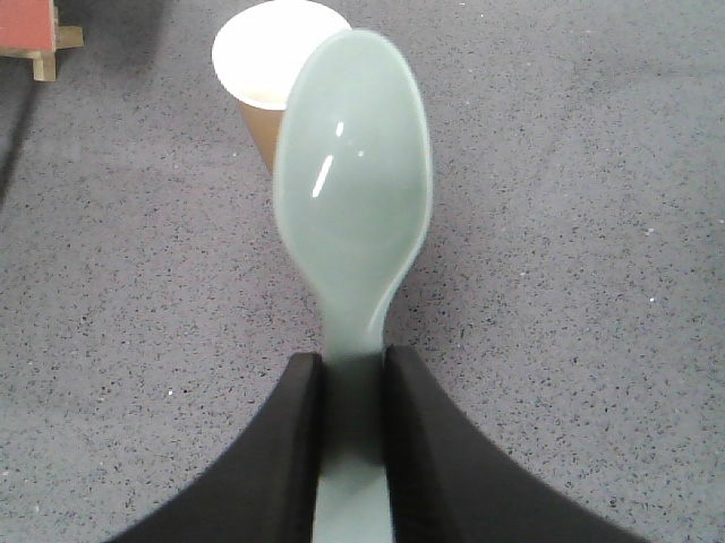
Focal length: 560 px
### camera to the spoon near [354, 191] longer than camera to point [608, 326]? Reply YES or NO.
NO

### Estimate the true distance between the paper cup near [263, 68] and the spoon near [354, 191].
28.9 cm

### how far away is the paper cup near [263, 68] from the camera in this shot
39.7 cm

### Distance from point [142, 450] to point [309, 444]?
32.3 cm

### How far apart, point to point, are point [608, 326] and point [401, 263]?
30.8 cm

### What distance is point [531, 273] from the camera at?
41.1 cm

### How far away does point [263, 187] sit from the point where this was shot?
45.7 cm

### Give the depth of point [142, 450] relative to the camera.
36.8 cm

